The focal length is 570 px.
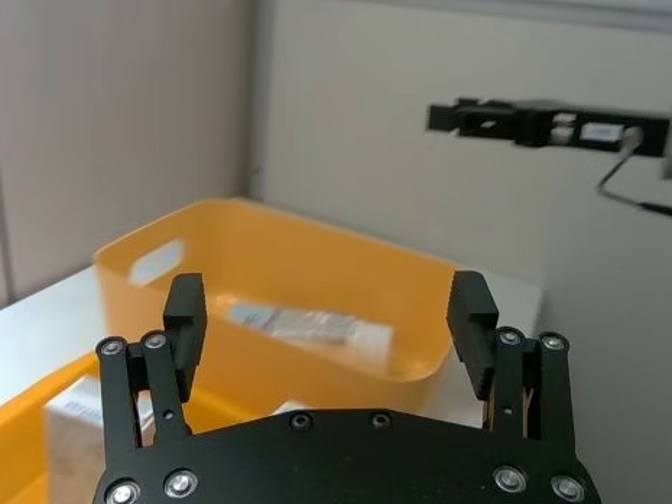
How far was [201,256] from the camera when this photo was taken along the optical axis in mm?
596

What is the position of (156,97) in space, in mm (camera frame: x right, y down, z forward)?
(-214, -184, 660)

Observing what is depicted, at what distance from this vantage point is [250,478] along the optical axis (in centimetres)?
11.6

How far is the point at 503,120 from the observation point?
362 millimetres

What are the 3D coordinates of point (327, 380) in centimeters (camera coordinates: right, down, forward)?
(-0.6, 8.2, 37.1)

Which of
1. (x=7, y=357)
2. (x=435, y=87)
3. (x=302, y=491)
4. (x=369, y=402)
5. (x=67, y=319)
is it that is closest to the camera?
(x=302, y=491)

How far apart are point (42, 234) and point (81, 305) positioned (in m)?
0.086

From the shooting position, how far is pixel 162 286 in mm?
572

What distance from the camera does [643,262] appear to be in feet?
2.163

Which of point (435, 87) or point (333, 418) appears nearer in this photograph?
point (333, 418)

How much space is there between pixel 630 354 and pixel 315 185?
464 mm

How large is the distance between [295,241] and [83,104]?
10.15 inches

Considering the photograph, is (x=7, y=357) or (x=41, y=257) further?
(x=41, y=257)

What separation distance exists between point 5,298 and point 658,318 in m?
0.716

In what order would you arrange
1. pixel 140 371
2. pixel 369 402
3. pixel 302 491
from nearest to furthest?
pixel 302 491
pixel 140 371
pixel 369 402

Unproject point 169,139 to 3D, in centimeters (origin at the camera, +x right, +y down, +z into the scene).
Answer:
(-21.3, -14.4, 71.1)

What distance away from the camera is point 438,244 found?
776mm

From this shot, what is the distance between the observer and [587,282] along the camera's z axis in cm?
69.6

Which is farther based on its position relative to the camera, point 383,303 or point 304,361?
point 383,303

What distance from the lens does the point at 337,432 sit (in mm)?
127

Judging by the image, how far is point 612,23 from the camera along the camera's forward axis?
1.926 ft

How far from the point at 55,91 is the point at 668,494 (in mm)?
857

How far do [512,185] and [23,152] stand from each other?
53.9cm
